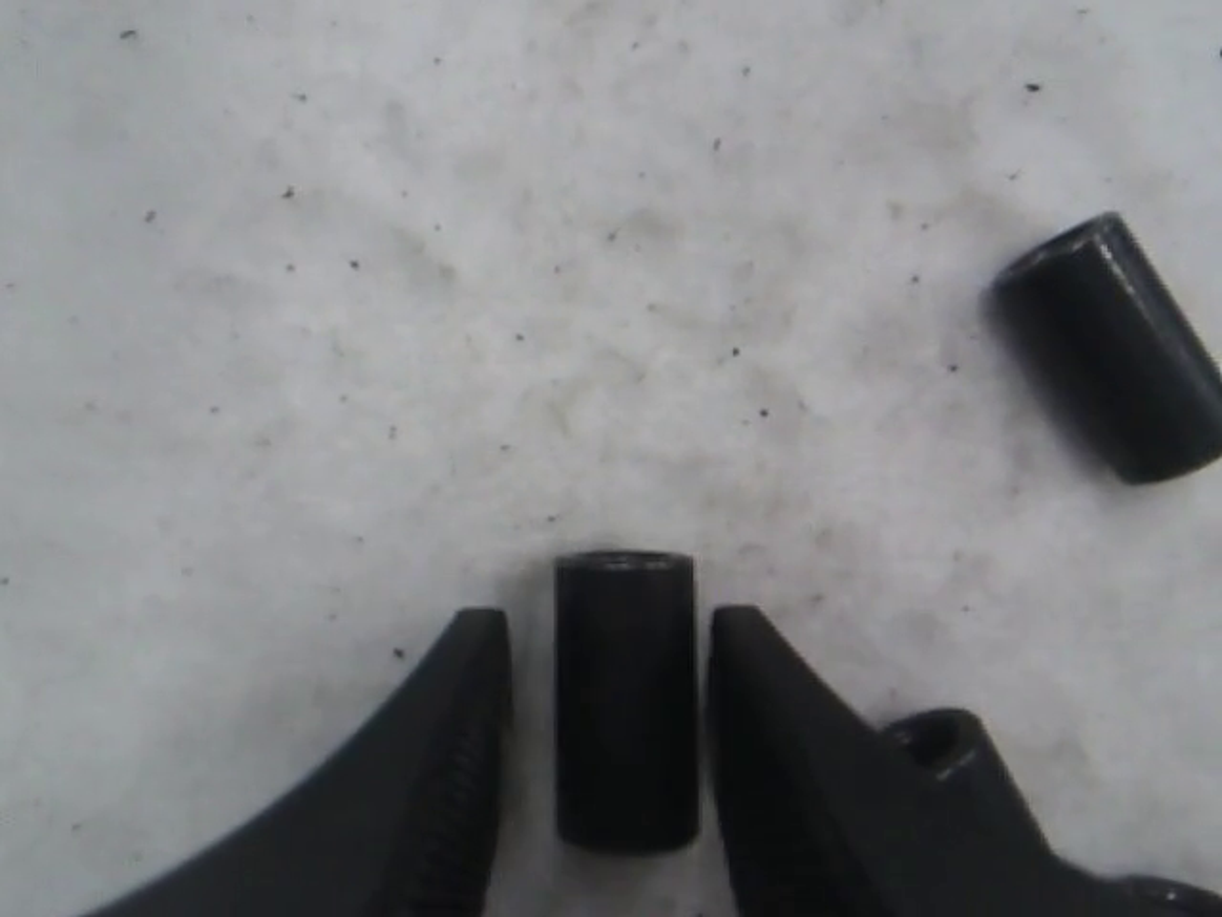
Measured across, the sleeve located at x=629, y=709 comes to 1.7 cm.
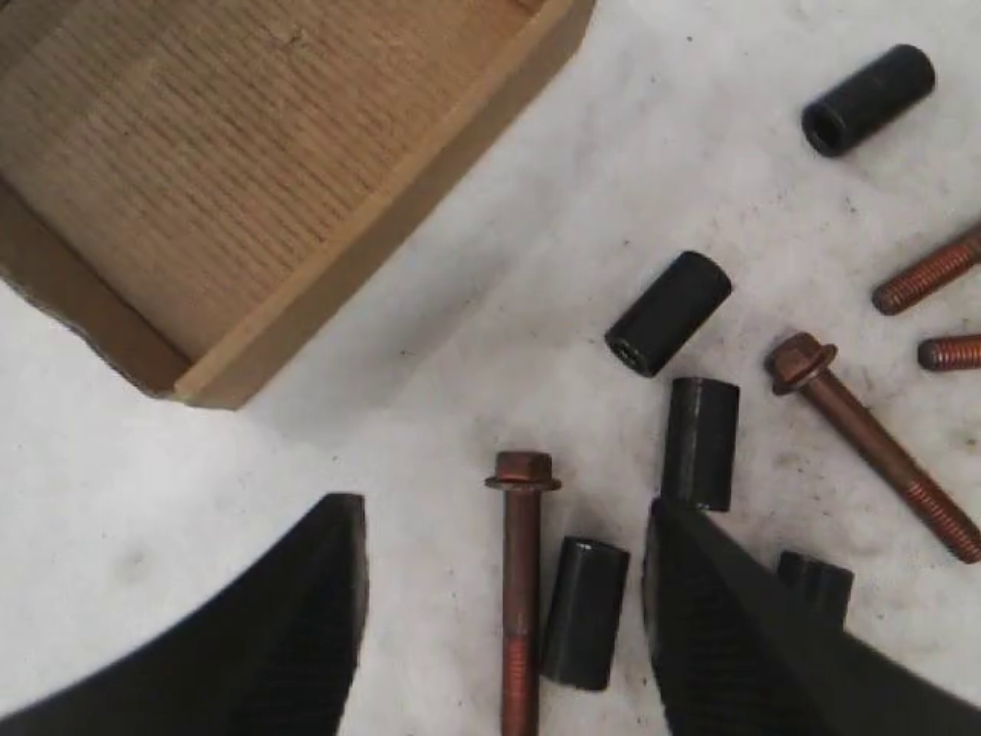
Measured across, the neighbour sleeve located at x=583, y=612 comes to 1.7 cm.
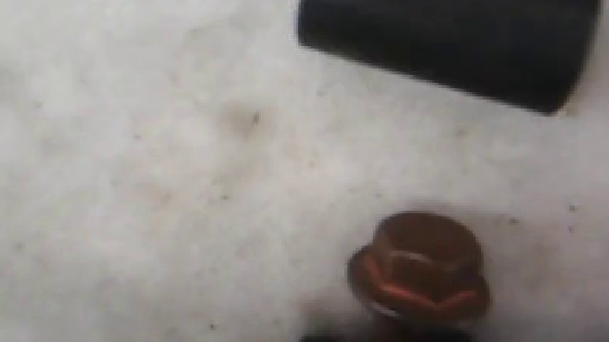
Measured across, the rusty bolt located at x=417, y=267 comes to 1.9 cm.
